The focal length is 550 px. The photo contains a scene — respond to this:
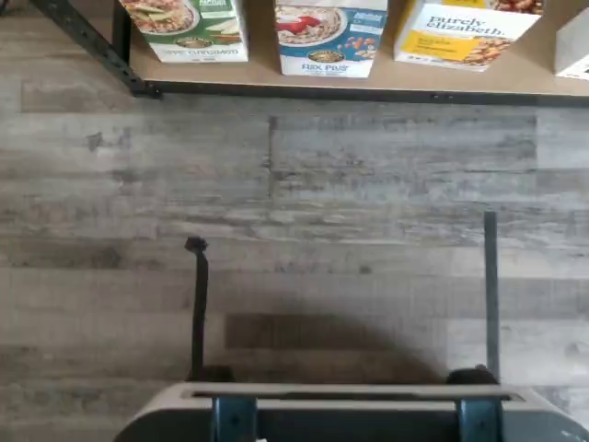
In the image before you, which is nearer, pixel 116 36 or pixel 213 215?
pixel 116 36

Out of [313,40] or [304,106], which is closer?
[313,40]

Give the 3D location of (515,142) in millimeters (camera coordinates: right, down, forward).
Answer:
(337, -140, 882)

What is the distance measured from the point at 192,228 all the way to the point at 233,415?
1.347ft

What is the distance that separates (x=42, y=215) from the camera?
896 mm

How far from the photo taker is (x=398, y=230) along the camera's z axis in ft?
2.892

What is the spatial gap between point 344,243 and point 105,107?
44.2cm

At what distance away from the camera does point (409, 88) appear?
0.812 meters

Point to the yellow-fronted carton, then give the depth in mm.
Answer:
(465,31), 670 mm

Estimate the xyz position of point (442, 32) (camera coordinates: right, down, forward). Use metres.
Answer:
(0.171, -0.242, 0.683)

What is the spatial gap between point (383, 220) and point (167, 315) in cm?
37.8

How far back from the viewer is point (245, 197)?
88.8 cm

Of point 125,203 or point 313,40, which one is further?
point 125,203

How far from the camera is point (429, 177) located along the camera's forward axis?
0.882m

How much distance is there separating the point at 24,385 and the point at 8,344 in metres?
0.069

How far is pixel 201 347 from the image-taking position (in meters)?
0.888

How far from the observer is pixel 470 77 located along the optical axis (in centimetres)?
80.8

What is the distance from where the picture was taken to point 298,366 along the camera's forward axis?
88.3 centimetres

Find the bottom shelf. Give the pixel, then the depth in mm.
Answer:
(275, 89), 840 mm
